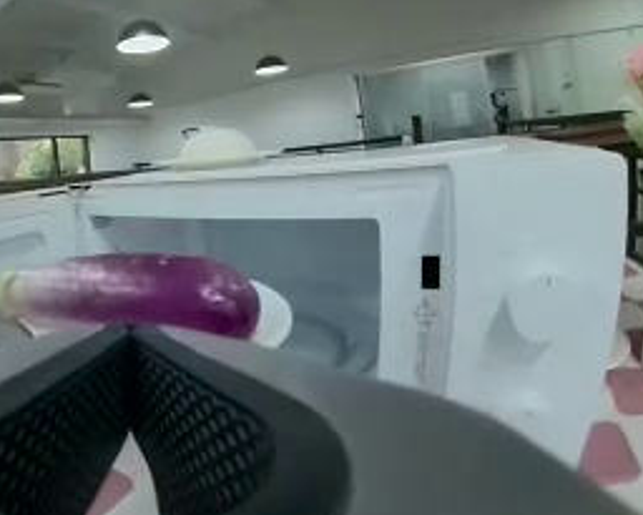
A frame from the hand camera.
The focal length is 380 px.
Question: Which is closest to the camera between the spot at pixel (41, 315) and the spot at pixel (425, 378)?
Answer: the spot at pixel (41, 315)

Question: please estimate depth for the spot at pixel (192, 405)
Answer: 8.8 cm

Question: Tell me which of the spot at pixel (61, 317) and the spot at pixel (415, 33) is more distant from the lens.
Answer: the spot at pixel (415, 33)

Question: Tell me the distance from the viewpoint to the spot at pixel (212, 146).
Answer: 38.1 cm

Question: Say the depth of the spot at pixel (144, 149).
Answer: 481.2 cm

Question: In the actual world, the spot at pixel (144, 149) is how far from the spot at pixel (41, 315)?
Answer: 539.7 cm

Question: I'd like to know the distance between the spot at pixel (415, 33) and the spot at pixel (61, 317).
Answer: 535.9 cm

